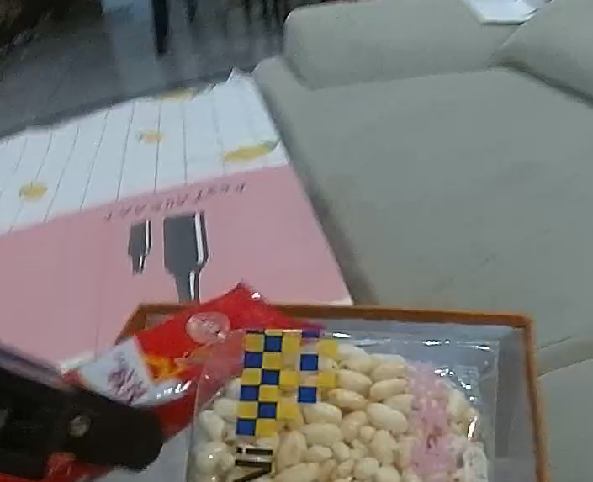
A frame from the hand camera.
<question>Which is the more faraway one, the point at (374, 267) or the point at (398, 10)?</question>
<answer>The point at (398, 10).</answer>
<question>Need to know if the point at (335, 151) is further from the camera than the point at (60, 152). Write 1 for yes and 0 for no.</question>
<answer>0</answer>
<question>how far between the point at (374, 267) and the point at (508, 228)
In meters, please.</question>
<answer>~0.135 metres.</answer>
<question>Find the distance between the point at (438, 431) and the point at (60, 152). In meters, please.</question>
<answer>~0.913 metres.</answer>
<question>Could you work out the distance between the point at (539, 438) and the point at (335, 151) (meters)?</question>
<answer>~0.557 metres.</answer>
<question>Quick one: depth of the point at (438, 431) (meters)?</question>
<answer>~0.125 metres.</answer>
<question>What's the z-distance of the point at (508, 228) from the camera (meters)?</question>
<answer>~0.564 metres.</answer>
